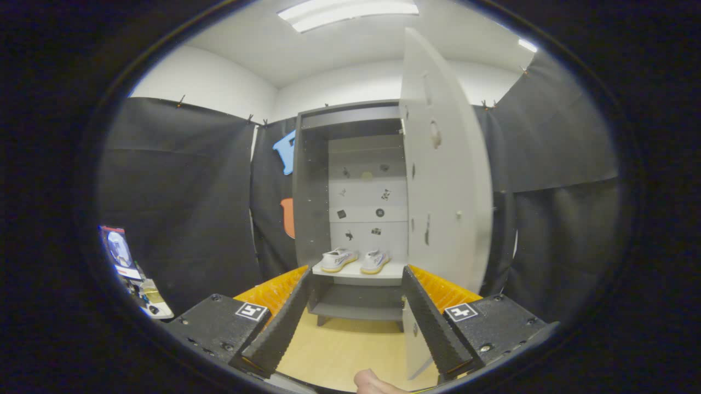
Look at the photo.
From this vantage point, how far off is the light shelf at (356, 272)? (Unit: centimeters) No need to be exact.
54
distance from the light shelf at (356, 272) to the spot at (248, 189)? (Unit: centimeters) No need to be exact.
104
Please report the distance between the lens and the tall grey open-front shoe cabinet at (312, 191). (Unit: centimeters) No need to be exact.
64
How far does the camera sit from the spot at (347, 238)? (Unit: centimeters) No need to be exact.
75
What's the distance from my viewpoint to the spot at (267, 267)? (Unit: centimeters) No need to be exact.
109
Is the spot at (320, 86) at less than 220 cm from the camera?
yes
